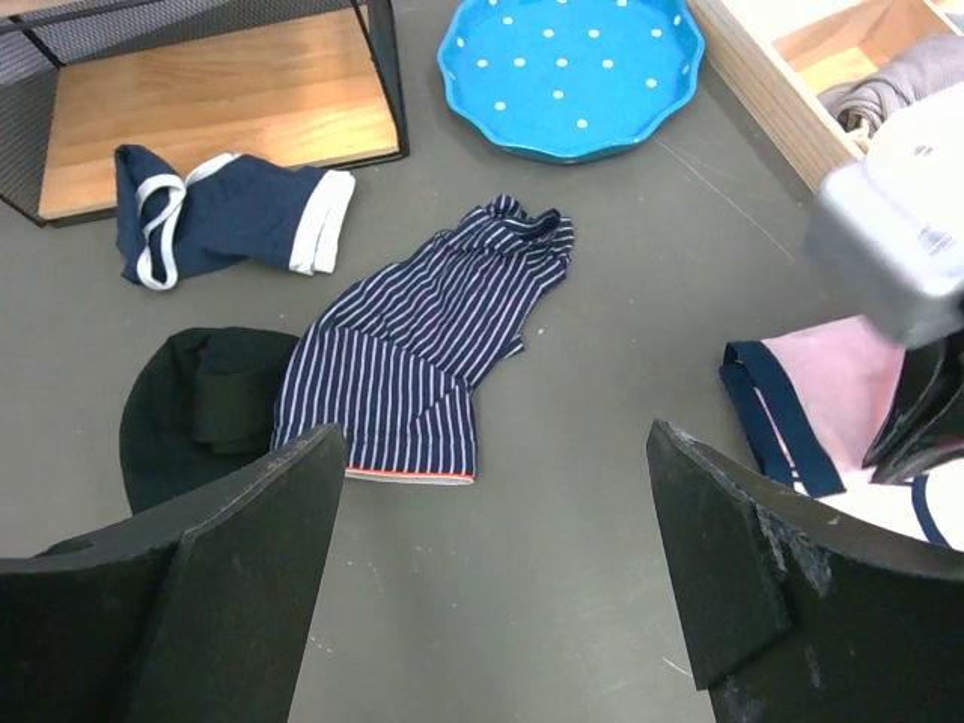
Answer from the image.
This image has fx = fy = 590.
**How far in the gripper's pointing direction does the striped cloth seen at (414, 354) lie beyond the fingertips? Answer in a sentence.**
Only counting the approach direction, the striped cloth seen at (414, 354) is forward of the fingertip plane by 16.5 centimetres.

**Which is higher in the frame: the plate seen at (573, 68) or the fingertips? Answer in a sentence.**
In the frame, the plate seen at (573, 68) appears higher than the fingertips.

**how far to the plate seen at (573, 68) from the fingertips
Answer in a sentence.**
The gap between the jaw tips and the plate seen at (573, 68) is about 39.5 centimetres.

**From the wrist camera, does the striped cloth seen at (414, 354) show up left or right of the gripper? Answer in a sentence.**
Aligning the TCP with the striped cloth seen at (414, 354) requires a shift to the left.

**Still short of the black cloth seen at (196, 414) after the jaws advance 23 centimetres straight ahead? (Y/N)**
N

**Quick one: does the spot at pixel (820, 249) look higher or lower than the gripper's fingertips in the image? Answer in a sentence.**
The spot at pixel (820, 249) is higher in the image.

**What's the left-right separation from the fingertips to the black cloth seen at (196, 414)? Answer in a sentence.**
Measured sideways from the fingers, the position of the black cloth seen at (196, 414) is 16.5 centimetres left.

